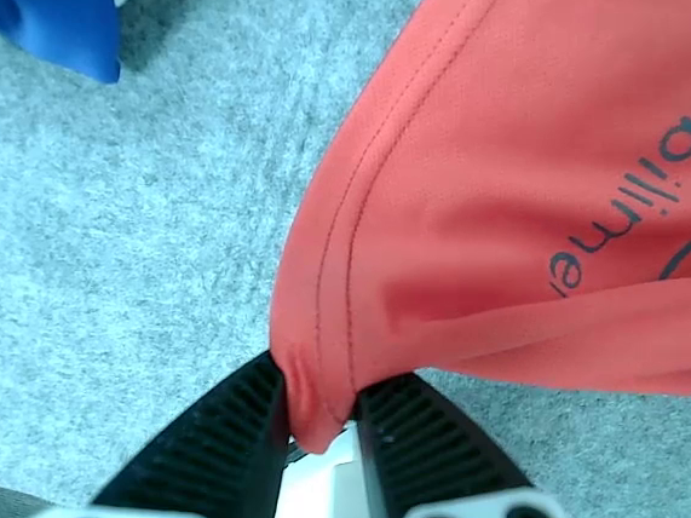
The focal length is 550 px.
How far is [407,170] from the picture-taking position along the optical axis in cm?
13.9

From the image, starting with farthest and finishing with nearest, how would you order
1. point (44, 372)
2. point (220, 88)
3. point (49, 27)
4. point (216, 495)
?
point (44, 372), point (220, 88), point (49, 27), point (216, 495)

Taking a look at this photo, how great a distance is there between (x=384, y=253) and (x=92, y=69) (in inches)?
3.59

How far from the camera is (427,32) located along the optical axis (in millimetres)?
131

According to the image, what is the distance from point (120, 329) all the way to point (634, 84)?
0.18 m

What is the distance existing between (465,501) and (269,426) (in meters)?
0.04

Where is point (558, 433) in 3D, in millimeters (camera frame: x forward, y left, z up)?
(218, -84, -69)

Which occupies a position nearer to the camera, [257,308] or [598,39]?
[598,39]

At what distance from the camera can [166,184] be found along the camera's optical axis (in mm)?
180

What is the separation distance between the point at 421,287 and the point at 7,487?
8.27 inches

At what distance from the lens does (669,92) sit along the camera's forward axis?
0.14 m

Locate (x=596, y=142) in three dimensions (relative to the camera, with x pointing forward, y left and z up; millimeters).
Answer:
(145, -66, 31)

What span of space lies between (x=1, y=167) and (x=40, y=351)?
2.76 inches

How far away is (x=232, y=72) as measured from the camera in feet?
0.54

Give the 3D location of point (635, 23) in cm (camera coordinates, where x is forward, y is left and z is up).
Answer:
(13.6, -7.2, 5.8)

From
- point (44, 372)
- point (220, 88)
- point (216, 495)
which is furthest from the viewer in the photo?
point (44, 372)

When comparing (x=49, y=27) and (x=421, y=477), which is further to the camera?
(x=49, y=27)

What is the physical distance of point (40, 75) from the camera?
16.7cm

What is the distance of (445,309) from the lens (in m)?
0.14

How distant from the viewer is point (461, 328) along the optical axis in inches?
5.45

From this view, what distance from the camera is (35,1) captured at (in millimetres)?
118

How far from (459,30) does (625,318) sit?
8.6 centimetres

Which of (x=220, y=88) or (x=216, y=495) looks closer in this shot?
(x=216, y=495)
